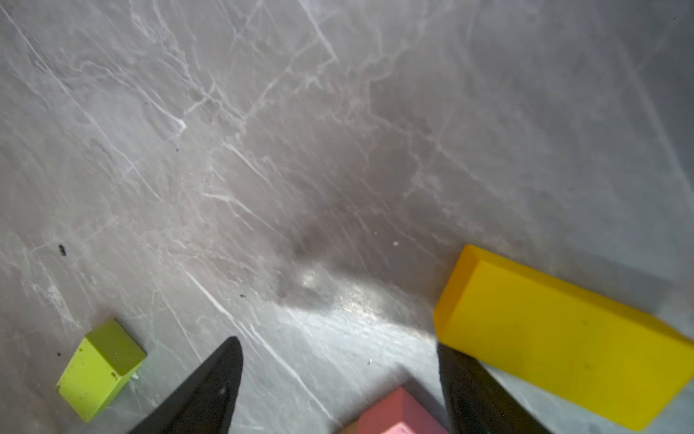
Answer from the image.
- the yellow block near [556, 349] z distance from camera: 70 millimetres.
- sideways offset of the yellow block near [556, 349] from fingertips: Right by 64 millimetres.
